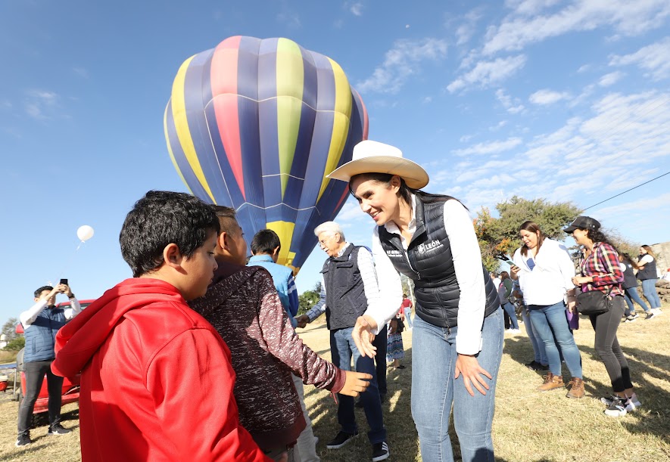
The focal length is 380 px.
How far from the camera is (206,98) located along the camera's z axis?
13625mm

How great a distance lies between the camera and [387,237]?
2328mm

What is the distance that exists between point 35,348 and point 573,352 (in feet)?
22.1

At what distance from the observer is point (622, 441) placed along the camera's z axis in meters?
3.13

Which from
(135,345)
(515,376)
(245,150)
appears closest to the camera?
(135,345)

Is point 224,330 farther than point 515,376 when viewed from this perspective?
No

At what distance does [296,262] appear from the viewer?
1475 cm

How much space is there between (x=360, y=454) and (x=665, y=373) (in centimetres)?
413

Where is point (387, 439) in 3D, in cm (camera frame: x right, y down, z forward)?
(52, 204, 375)

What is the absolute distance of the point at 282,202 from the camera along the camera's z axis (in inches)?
531

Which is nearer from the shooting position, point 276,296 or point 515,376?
point 276,296

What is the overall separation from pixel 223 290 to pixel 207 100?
1351 cm

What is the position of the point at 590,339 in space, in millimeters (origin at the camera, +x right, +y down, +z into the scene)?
(5097, 2172, 7645)

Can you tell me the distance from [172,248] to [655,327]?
1031 cm

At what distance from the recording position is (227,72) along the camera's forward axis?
1352 centimetres

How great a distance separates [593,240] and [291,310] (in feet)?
10.9

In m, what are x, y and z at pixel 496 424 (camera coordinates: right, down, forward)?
(1.59, 1.91, 3.79)

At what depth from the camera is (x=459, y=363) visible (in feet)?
6.56

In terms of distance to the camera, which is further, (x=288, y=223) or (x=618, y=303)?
(x=288, y=223)

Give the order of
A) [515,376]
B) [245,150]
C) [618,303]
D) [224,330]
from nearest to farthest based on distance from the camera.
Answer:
[224,330] < [618,303] < [515,376] < [245,150]

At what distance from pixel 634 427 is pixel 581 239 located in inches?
72.2

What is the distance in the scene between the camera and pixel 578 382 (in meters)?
4.37

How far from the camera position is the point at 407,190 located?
2.23 metres
